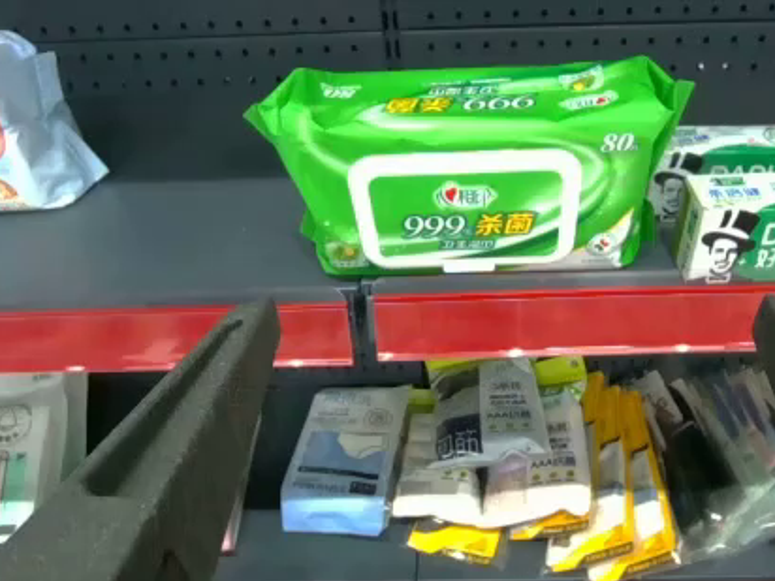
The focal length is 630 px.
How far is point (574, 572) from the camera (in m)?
0.669
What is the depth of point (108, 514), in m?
0.078
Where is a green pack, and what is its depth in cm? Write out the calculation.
Position in the image: (471, 168)
Edges: (290, 173), (655, 161)
Size in the image = sqrt((655 - 290)^2 + (173 - 161)^2) = 365 px
Real size: about 18.5 cm
Distance from the camera = focal length * real size / size in the image = 630 * 18.5 / 365 = 31.9 cm
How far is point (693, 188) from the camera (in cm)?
34.9
